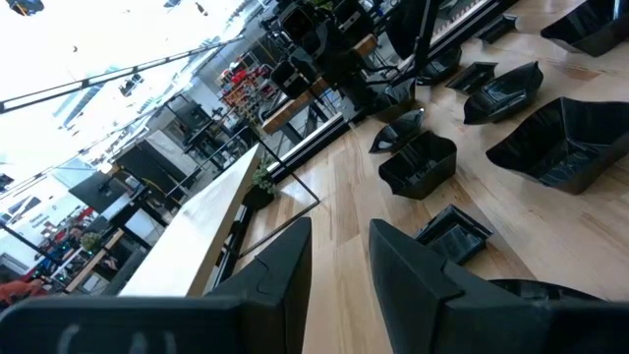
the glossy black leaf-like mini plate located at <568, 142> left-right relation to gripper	right
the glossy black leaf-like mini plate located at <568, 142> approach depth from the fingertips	20.3 centimeters
